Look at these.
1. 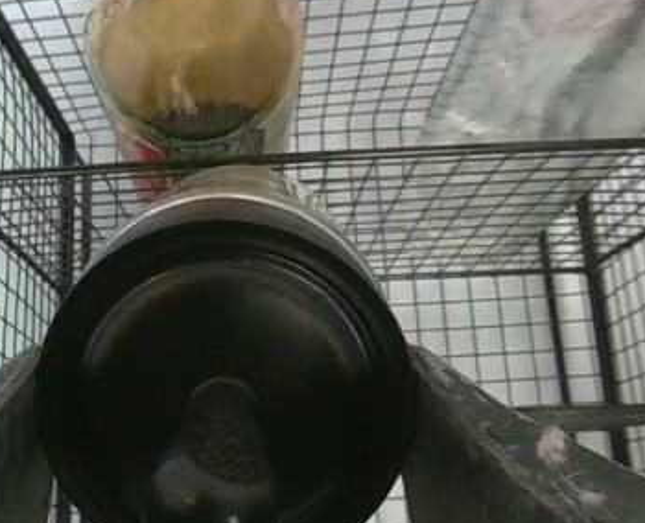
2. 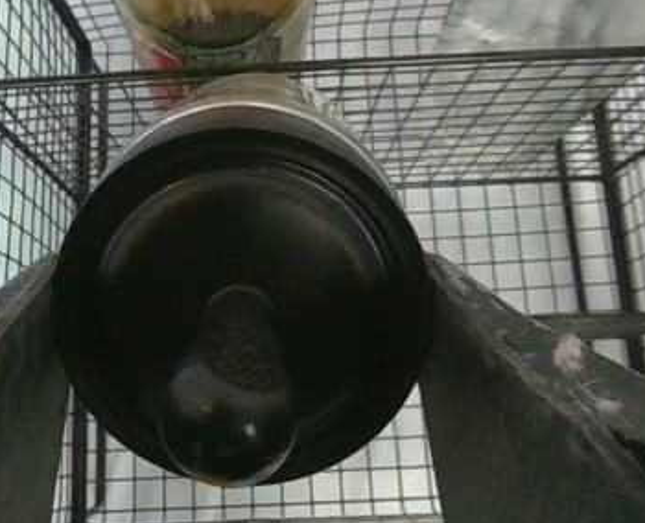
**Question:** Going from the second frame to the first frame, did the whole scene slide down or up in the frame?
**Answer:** Down

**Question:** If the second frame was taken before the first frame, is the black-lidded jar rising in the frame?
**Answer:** No

